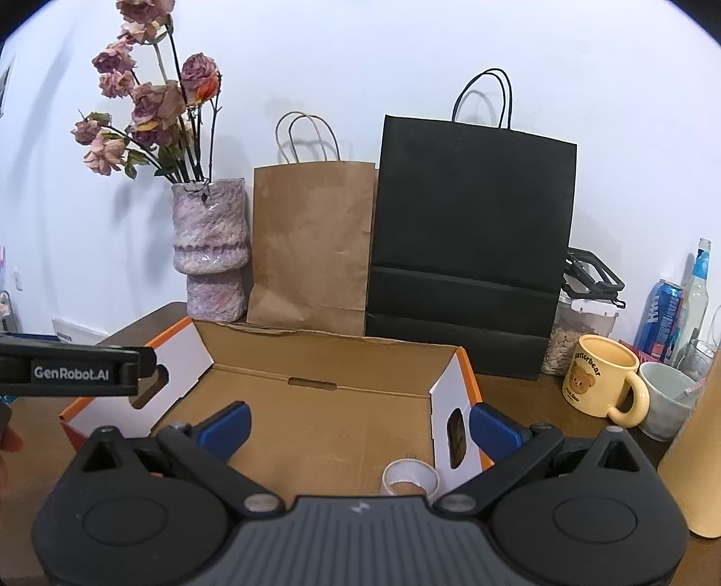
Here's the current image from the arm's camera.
Which of the spot at pixel column 212, row 367 or the spot at pixel column 267, row 521 is the shorter distance from the camera? Use a full sentence.
=> In the comparison between the spot at pixel column 212, row 367 and the spot at pixel column 267, row 521, the closer to the camera is the spot at pixel column 267, row 521.
What distance separates the spot at pixel column 493, row 309 from the camera? Use a full sentence.
=> The spot at pixel column 493, row 309 lies at roughly 41.4 centimetres from the camera.
Give the depth of the spot at pixel column 398, row 218 relative to the camera. Use a full sentence.
=> Looking through the camera, the spot at pixel column 398, row 218 is about 40.5 centimetres away.
I want the one farther from the camera, the spot at pixel column 295, row 258 or the spot at pixel column 380, row 440. Use a full sentence.
=> Checking the spot at pixel column 295, row 258 against the spot at pixel column 380, row 440, the farther from the camera turns out to be the spot at pixel column 295, row 258.
How far is the spot at pixel column 158, row 281 from where the picture was taken? Use a full sentence.
=> The spot at pixel column 158, row 281 sits 66.5 centimetres from the camera.
